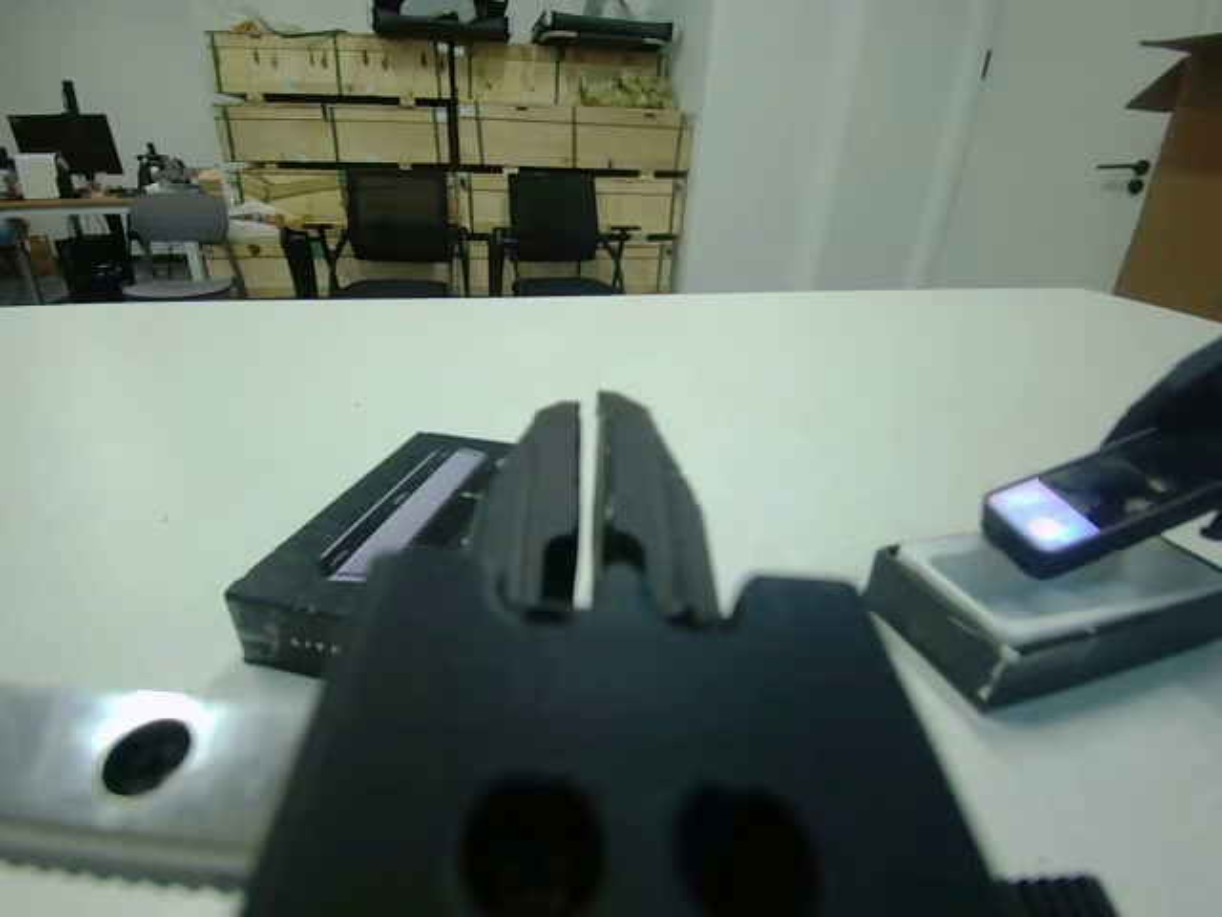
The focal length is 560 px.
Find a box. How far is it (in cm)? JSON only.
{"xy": [294, 602], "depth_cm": 14.5}
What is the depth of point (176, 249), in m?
2.401
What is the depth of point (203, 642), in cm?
16.1
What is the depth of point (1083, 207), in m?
2.180
